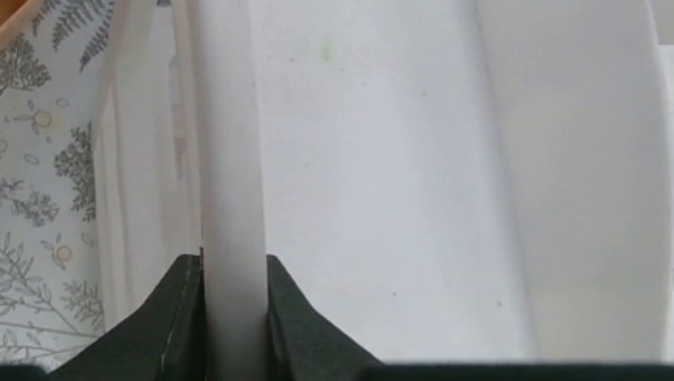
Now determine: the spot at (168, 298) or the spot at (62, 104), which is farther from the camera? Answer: spot at (62, 104)
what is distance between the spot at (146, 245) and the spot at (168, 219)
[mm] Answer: 17
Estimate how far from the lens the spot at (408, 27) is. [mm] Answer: 250
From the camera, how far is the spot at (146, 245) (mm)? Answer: 213
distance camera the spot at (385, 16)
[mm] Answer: 247
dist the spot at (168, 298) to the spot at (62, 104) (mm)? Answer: 269
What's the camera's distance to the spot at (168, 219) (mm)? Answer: 203
